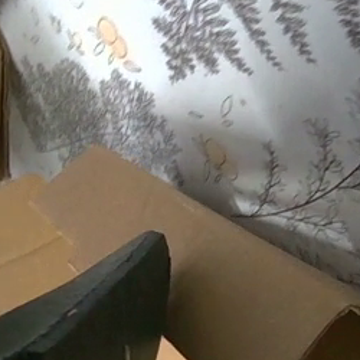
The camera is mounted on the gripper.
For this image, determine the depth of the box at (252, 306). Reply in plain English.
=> Measured from the camera, the box at (252, 306) is 14.1 cm away.
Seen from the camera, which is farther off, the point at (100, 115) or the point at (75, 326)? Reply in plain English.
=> Of the point at (100, 115) and the point at (75, 326), the more remote from the camera is the point at (100, 115).
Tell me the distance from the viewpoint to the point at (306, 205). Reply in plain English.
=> Looking through the camera, the point at (306, 205) is about 18.8 cm away.
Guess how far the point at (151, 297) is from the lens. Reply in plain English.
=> The point at (151, 297) lies at roughly 13.1 cm from the camera.
